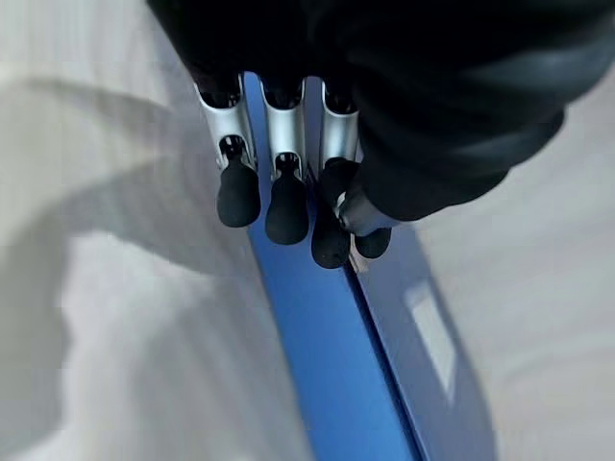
What's the depth to pixel (323, 336), in centimeters?
Answer: 12.9 cm
What's the distance from my viewpoint to pixel (30, 422), in centimeters?
Answer: 7.7 cm
Please report the distance between the lens and pixel (405, 345). Use centimeters.
Answer: 17.7 cm
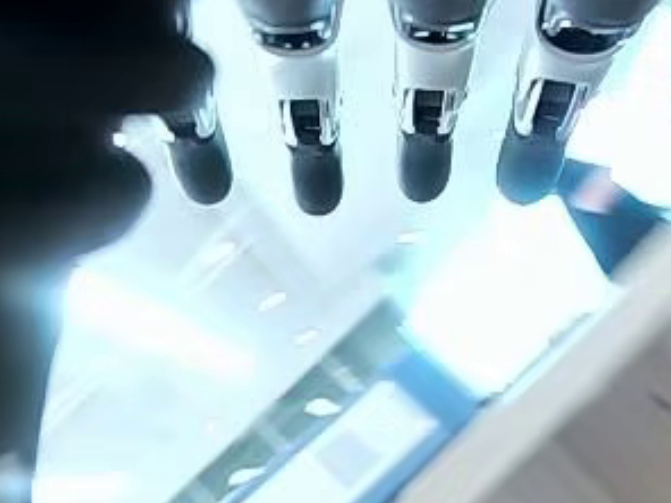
What's the depth to pixel (520, 406), in centimeters?
Answer: 28.6 cm
What's the distance from my viewpoint to pixel (431, 116), in centimeters?
Answer: 17.9 cm
Please report the distance between the lens and pixel (73, 30). Use centimeters.
Answer: 5.4 cm
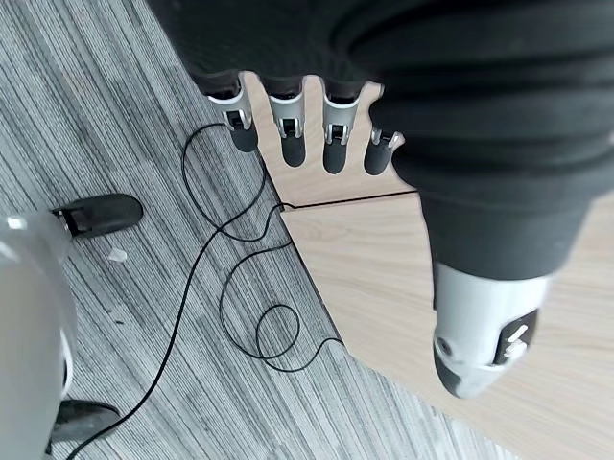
What's the depth to pixel (119, 62), in centimeters?
Answer: 54.5 cm
What's the distance from my viewpoint to pixel (383, 119), in centimeters?
Answer: 6.6 cm
Please report the distance between the lens and pixel (549, 267). Use centimeters.
Answer: 6.3 cm
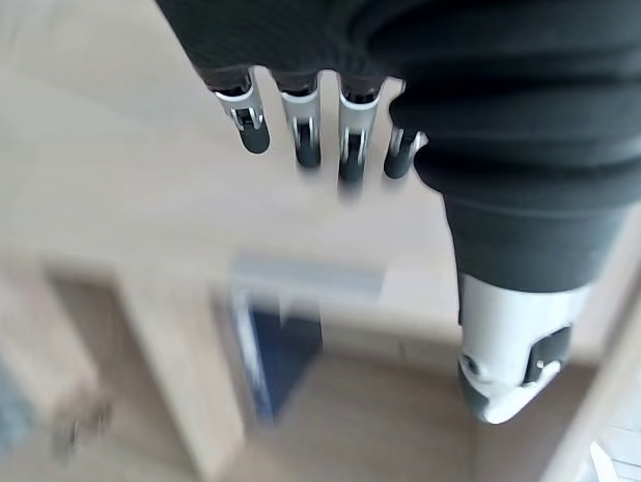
What's the depth to pixel (612, 382), in centimeters?
Answer: 18.9 cm
What's the distance from my viewpoint to pixel (503, 306), in centimeters?
Answer: 6.8 cm
Please report the distance between the lens and pixel (577, 56). Use centimeters.
Answer: 4.2 cm
